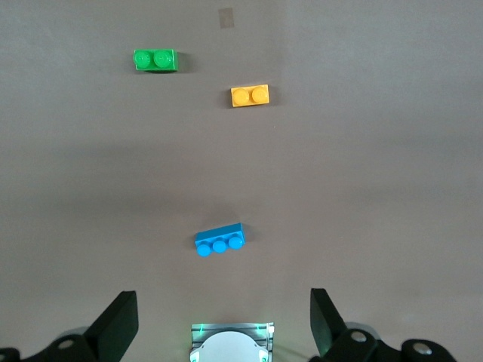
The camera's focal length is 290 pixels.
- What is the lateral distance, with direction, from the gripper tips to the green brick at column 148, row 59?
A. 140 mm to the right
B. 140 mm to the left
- B
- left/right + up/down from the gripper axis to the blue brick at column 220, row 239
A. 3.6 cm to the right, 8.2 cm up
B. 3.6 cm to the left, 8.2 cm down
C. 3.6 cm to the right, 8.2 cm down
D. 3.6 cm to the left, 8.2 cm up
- B
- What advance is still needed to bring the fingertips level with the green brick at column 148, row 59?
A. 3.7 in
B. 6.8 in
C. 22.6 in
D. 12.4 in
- D
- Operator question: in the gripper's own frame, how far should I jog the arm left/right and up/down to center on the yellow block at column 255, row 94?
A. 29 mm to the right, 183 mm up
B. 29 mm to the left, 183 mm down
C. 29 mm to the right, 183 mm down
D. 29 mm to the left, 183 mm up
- A
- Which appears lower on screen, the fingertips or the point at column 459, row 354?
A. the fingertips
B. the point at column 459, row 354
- B
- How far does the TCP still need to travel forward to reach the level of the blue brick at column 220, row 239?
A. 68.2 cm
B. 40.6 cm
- B
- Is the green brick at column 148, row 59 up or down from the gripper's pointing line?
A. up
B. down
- A
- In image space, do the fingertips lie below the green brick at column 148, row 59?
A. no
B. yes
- B
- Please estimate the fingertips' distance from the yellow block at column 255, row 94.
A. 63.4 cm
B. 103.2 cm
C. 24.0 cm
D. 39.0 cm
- D
